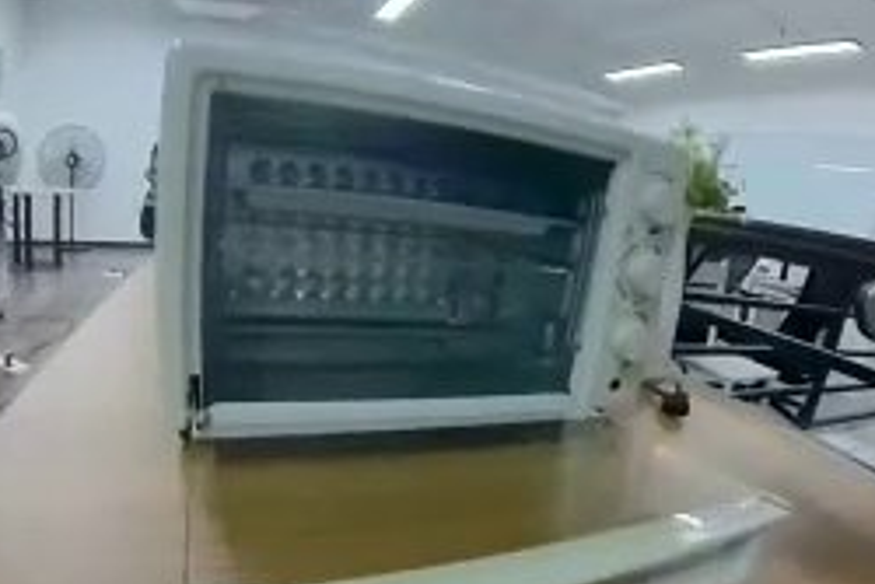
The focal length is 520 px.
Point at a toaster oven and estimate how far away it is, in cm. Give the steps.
Location: (414, 257)
Endpoints: (410, 430), (427, 91)
Apparent size = √((427 - 410)² + (430 - 91)²) = 339 px
Real size ≈ 25.2 cm
Distance = focal length · real size / apparent size = 520 · 25.2 / 339 = 38.7 cm
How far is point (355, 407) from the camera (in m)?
0.401
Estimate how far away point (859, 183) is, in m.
4.345
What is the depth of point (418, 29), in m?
5.115
